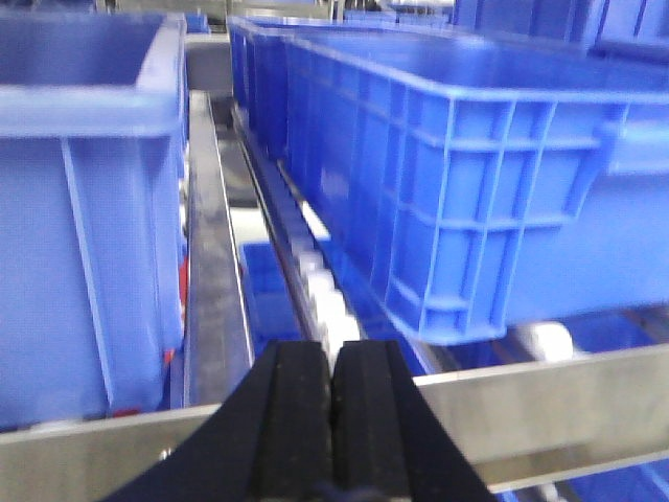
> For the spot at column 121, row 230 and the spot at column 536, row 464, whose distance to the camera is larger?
spot at column 536, row 464
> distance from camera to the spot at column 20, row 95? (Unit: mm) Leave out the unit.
192
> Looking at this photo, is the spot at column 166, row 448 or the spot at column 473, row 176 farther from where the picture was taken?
spot at column 473, row 176
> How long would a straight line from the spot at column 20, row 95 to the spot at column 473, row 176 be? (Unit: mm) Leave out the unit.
227
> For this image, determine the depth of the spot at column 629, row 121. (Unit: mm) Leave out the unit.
300
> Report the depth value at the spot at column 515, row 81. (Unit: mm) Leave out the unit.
681
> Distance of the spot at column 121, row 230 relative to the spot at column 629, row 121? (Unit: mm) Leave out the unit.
283
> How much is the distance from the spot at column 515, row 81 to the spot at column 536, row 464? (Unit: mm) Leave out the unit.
512
